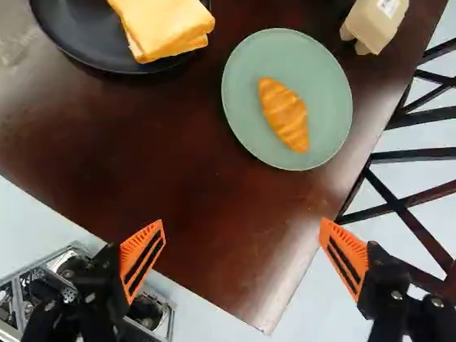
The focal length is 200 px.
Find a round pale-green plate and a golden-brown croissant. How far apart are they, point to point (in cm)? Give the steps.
Round pale-green plate: at (246, 107), depth: about 33.4 cm
Golden-brown croissant: at (283, 114), depth: about 31.5 cm
Gap across the image: about 6.1 cm
Depth gap = 33.4 - 31.5 = 1.9 cm
Distance = sqrt(gap across the image^2 + depth gap^2) = sqrt(6.1^2 + 1.9^2) = 6.4 cm
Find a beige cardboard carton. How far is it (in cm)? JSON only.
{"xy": [372, 19], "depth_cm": 34.6}
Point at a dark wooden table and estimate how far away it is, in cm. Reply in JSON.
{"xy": [193, 175], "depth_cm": 31.1}
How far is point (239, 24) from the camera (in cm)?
34.6
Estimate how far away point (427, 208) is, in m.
1.466
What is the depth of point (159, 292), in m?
0.964
